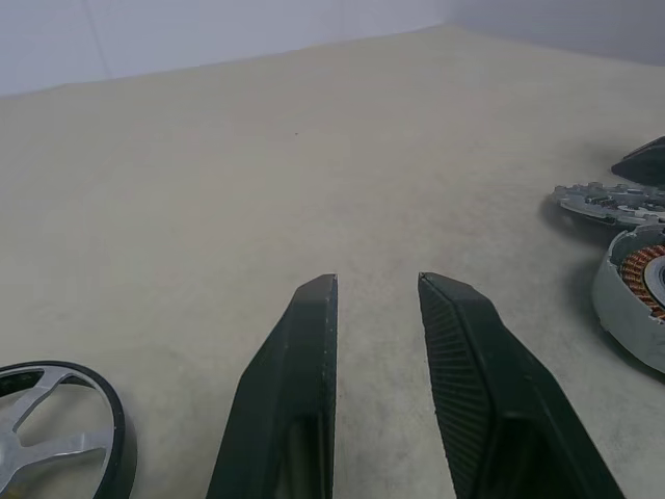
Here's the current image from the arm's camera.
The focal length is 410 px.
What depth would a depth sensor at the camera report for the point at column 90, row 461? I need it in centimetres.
13.7
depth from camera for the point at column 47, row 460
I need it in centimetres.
13.0
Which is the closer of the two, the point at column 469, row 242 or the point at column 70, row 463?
point at column 70, row 463
